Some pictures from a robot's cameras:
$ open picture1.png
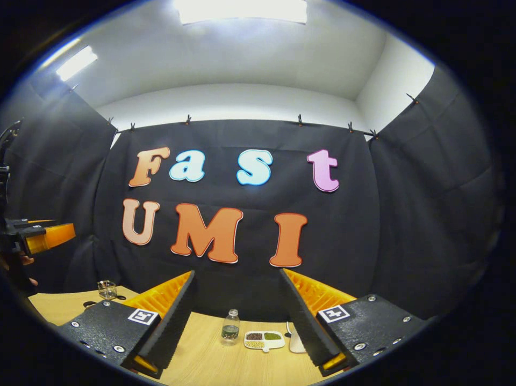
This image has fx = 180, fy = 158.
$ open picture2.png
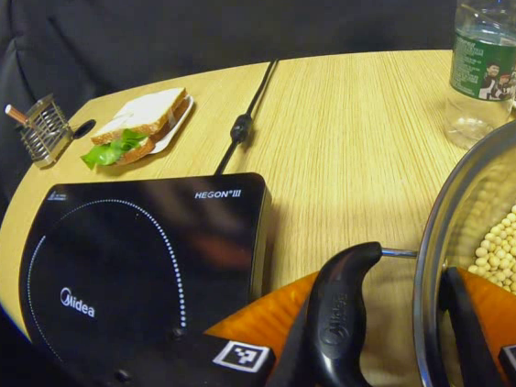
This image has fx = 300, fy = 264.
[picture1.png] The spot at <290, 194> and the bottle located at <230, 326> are 65 centimeters apart.
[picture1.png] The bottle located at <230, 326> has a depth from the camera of 38 centimeters.
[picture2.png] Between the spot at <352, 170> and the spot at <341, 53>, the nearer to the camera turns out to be the spot at <352, 170>.
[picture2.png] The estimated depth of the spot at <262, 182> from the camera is 20 centimeters.
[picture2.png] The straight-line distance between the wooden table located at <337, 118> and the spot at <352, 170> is 9 centimeters.
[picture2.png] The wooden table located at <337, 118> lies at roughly 30 centimeters from the camera.
